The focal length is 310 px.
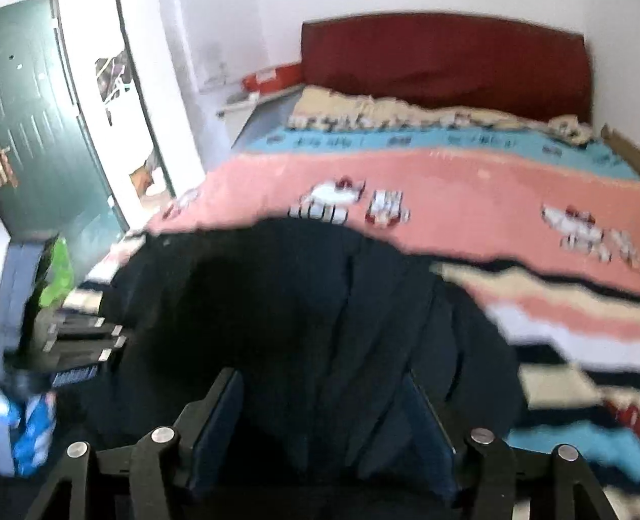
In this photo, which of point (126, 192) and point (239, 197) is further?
point (126, 192)

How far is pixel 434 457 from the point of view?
0.234ft

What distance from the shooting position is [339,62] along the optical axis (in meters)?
1.36

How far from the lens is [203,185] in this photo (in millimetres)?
893

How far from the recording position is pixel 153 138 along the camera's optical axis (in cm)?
132.2

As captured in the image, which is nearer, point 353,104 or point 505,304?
point 505,304

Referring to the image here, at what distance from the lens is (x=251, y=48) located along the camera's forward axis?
144.4 cm

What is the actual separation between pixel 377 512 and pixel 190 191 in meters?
0.92

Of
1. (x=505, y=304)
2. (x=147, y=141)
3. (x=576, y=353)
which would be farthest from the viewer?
(x=147, y=141)

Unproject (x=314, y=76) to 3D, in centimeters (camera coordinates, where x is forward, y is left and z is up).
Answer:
(144.9, 3.0, 97.9)

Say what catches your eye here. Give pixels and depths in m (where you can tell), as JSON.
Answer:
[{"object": "dark red headboard", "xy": [442, 60], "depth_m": 1.170}, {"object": "green door", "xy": [27, 135]}]

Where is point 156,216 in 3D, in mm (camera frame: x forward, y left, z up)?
(758, 440, 127)

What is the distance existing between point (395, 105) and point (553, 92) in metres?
0.81

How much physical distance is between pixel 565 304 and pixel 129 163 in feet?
10.12

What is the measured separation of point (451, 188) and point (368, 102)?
35.90 inches

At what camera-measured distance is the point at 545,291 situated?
0.36 meters

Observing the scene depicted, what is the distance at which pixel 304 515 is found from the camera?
0.16 m

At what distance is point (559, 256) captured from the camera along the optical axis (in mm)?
426
